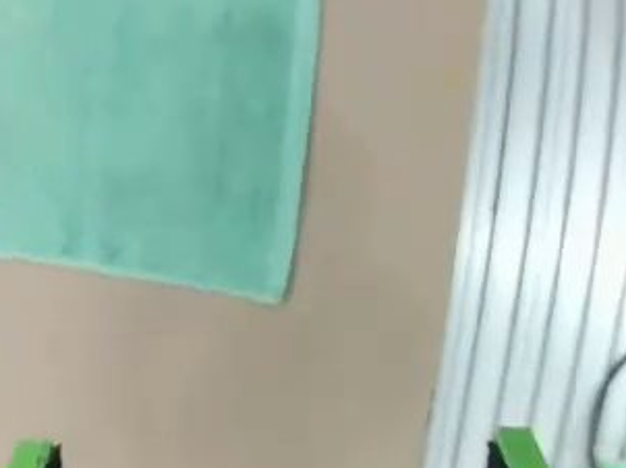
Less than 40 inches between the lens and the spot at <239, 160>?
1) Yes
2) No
1
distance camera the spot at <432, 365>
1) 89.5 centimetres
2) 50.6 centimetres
2
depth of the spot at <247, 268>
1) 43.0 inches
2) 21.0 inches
2
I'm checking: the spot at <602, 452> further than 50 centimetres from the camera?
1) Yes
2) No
1
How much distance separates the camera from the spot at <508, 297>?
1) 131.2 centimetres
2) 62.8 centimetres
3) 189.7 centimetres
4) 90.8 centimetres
2
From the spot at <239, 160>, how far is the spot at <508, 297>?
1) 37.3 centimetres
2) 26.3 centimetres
2
